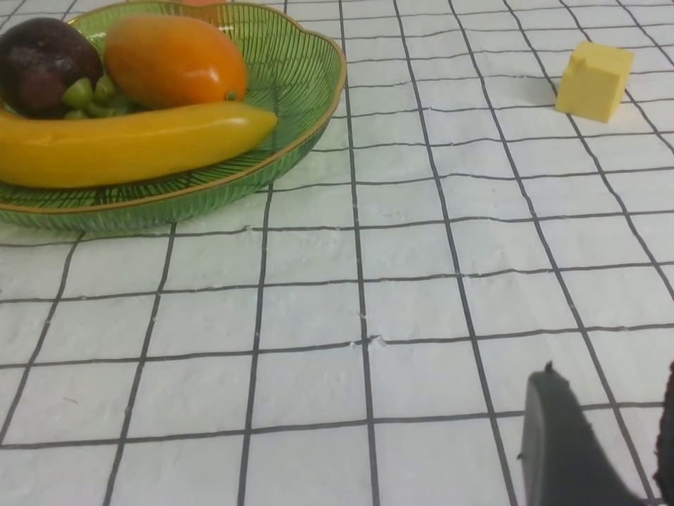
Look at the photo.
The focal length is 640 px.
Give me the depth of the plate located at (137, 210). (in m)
0.310 metres
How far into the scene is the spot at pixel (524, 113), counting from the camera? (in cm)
41.0 centimetres
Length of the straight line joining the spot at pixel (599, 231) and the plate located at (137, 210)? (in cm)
22.9 centimetres
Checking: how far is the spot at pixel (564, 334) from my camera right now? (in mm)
271 millimetres
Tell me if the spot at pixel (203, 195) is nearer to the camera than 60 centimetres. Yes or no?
yes
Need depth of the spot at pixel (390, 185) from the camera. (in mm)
360 millimetres
